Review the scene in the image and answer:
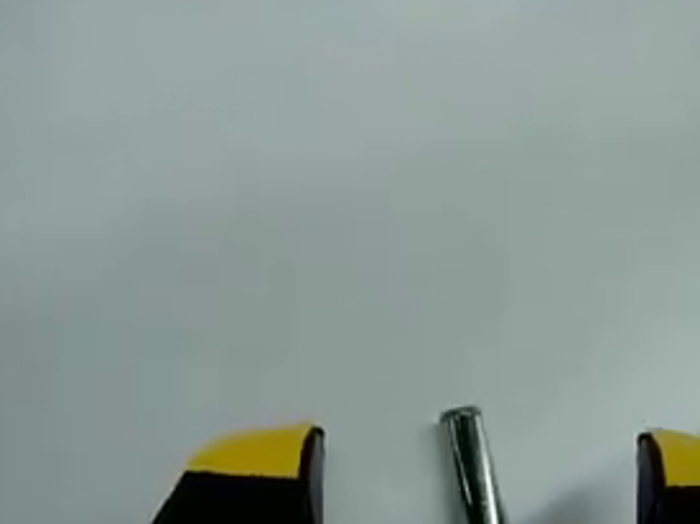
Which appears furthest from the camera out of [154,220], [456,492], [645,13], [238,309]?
[645,13]

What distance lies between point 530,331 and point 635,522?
7.1 cm

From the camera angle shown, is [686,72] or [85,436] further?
[686,72]

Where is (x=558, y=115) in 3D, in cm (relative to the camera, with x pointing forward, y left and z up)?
(24.3, -10.1, 7.2)

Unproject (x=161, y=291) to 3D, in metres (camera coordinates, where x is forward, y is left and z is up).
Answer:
(0.177, 0.065, -0.011)

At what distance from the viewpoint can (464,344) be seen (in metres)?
0.165

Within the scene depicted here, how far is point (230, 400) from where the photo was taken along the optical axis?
15.4 cm

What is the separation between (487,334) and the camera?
16.8cm

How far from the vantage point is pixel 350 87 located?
251mm

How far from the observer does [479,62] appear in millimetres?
272

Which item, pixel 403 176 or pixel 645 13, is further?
pixel 645 13

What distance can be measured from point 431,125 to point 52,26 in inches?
10.39

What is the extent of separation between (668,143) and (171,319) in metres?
0.240

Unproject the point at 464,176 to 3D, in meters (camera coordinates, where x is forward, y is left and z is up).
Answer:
(0.214, -0.046, 0.035)

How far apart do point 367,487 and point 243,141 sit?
14.9cm

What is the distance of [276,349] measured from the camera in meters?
0.165

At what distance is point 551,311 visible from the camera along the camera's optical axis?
0.173 m

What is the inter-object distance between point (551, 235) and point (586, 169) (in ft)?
0.157

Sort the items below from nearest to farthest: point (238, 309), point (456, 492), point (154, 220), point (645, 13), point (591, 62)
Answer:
point (456, 492) < point (238, 309) < point (154, 220) < point (591, 62) < point (645, 13)

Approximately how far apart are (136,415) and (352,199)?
4.39 inches

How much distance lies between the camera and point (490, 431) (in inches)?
5.80

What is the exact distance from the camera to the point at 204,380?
15.8 centimetres

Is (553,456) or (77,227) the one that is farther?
(77,227)
